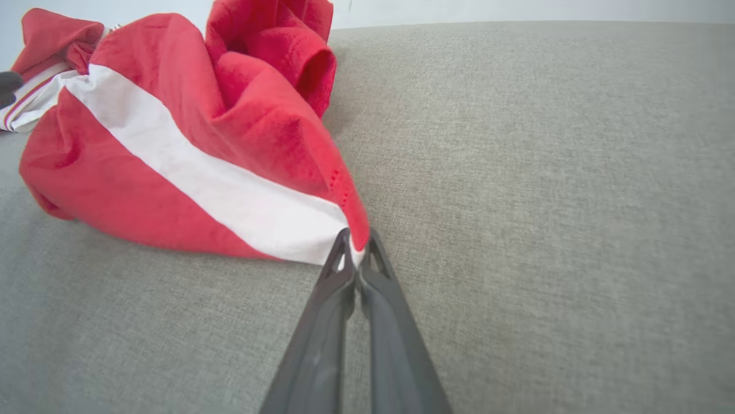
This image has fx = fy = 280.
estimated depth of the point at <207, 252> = 13.8 centimetres
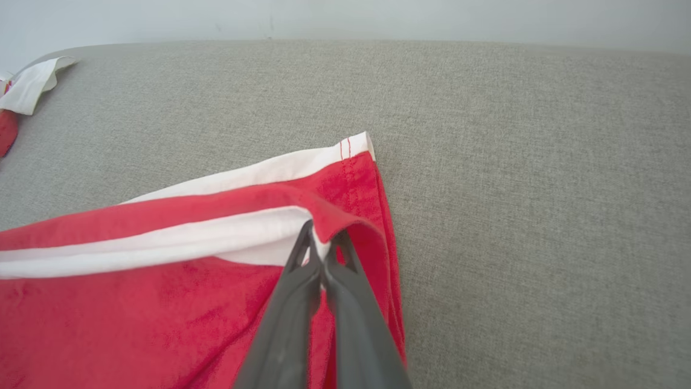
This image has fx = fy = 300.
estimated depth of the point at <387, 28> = 37.0 centimetres
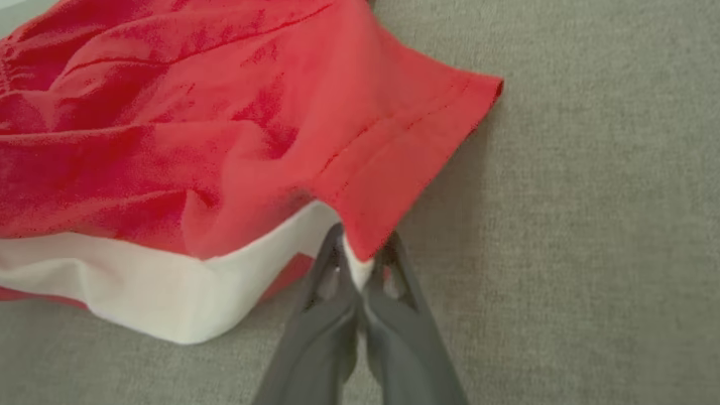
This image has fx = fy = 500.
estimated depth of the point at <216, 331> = 17.3 centimetres
